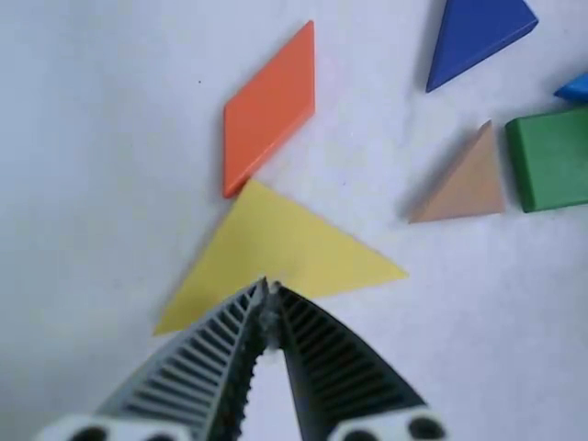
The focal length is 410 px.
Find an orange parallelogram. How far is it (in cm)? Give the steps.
Position in the image: (272, 105)
Endpoints: (244, 85), (293, 133)
Apparent span = √((293 - 244)² + (133 - 85)²) = 69 px
Actual span ≈ 2.6 cm
Depth = focal length × actual span / apparent span = 410 × 2.6 / 69 = 15.4 cm
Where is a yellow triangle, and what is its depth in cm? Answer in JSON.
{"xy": [276, 256], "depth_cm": 14.7}
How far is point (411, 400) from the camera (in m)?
0.082
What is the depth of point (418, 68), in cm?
15.8
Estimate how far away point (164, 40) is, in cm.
16.5
